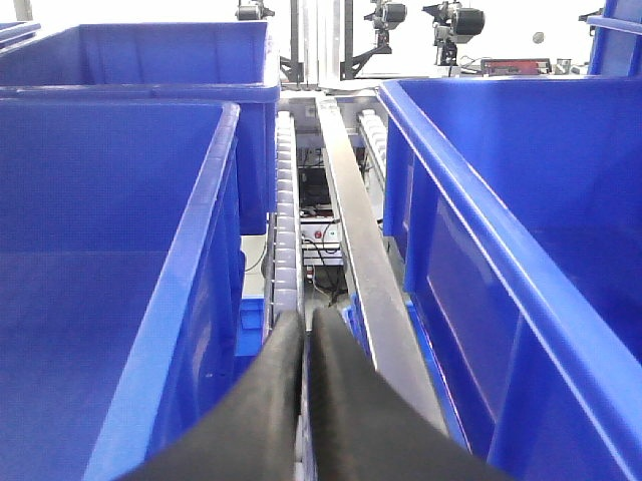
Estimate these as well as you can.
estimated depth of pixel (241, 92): 0.470 m
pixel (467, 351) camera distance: 0.317 m
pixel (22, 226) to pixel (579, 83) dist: 0.572 m
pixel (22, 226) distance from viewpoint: 0.499 m
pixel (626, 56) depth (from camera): 0.865 m
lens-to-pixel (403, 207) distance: 0.472 m
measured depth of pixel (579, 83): 0.494 m
